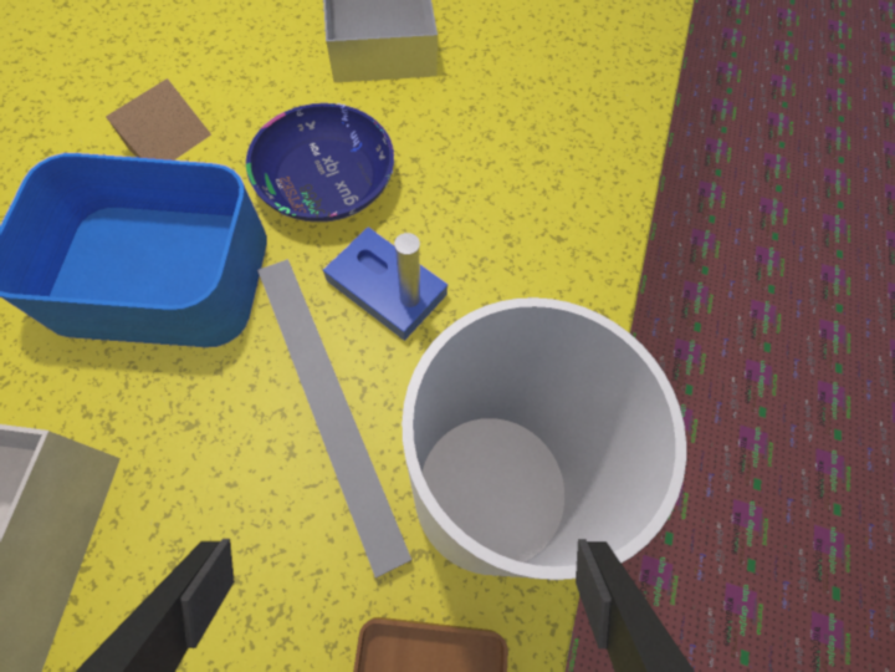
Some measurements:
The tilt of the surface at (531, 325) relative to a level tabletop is 90°.
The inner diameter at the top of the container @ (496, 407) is 9.5 centimetres.
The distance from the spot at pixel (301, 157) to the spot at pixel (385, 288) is 14.9 centimetres.
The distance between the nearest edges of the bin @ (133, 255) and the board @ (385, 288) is 5.0 centimetres.
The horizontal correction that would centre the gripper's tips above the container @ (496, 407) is 6.6 centimetres.
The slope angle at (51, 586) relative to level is 90°.
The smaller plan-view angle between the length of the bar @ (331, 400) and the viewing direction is 30°.
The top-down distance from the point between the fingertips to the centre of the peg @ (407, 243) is 17.8 centimetres.
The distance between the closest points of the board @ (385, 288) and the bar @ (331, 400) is 2.0 centimetres.
